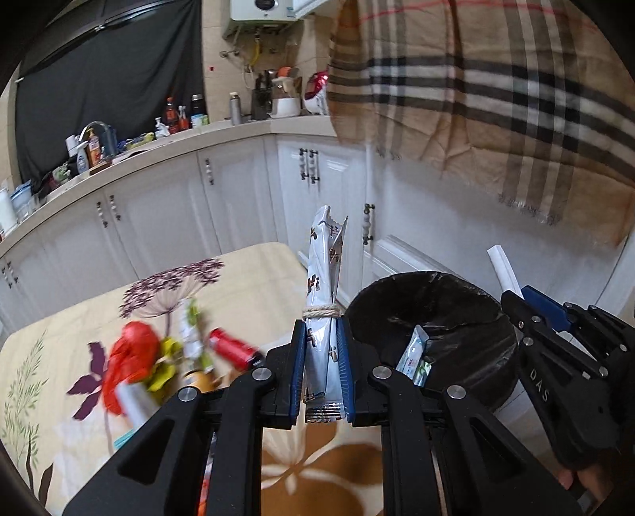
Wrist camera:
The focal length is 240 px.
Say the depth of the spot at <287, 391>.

Looks like 7.3 centimeters.

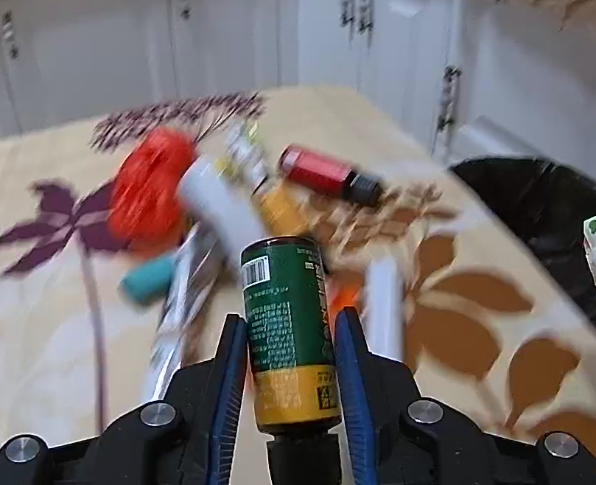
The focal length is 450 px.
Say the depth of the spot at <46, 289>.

Looks like 23.2 centimeters.

